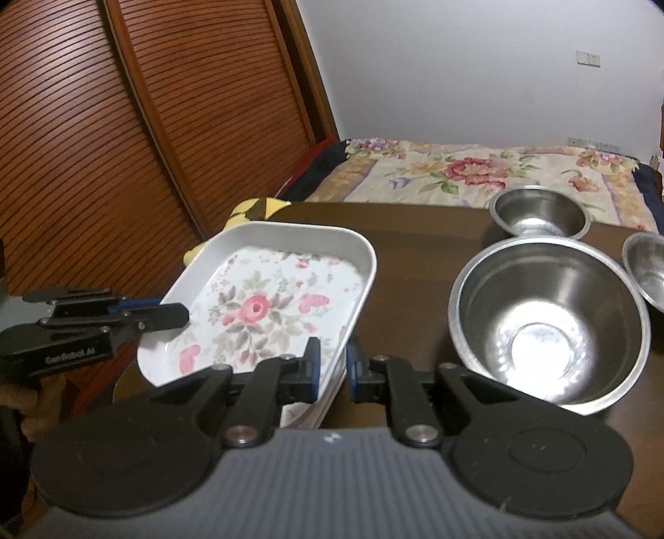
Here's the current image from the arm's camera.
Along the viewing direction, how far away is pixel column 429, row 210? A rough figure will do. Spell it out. Forty-four centimetres.
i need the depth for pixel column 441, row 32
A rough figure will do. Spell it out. One hundred forty-seven centimetres.
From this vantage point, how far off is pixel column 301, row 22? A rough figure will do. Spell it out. One hundred seventy-nine centimetres.
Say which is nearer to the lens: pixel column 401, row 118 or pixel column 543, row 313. Pixel column 543, row 313.
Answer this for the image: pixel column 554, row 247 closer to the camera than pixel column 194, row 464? No.
